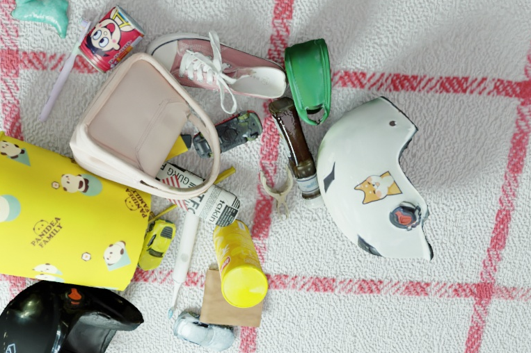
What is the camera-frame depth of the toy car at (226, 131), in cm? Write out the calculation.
Edges: (195, 150), (260, 120)
Actual span parallel to the image plane: about 12.2 cm
Span in the image = sqrt((260 - 195)^2 + (150 - 120)^2) = 72 px
Focal length: about 640 px
Distance from the camera = focal length * actual span / span in the image = 640 * 12.2 / 72 = 108.4 cm
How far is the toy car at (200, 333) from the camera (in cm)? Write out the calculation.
Edges: (174, 320), (232, 343)
Actual span parallel to the image plane: about 11.8 cm
Span in the image = sqrt((232 - 174)^2 + (343 - 320)^2) = 62 px
Distance from the camera = focal length * actual span / span in the image = 640 * 11.8 / 62 = 121.8 cm
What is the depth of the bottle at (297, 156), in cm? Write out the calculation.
Edges: (279, 97), (317, 202)
Actual span parallel to the image plane: about 19.0 cm
Span in the image = sqrt((317 - 279)^2 + (202 - 97)^2) = 112 px
Distance from the camera = focal length * actual span / span in the image = 640 * 19.0 / 112 = 108.6 cm
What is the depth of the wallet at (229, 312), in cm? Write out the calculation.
Edges: (201, 304), (262, 304)
Actual span parallel to the image plane: about 11.3 cm
Span in the image = 262 - 201 = 61 px
Distance from the camera = focal length * actual span / span in the image = 640 * 11.3 / 61 = 118.6 cm
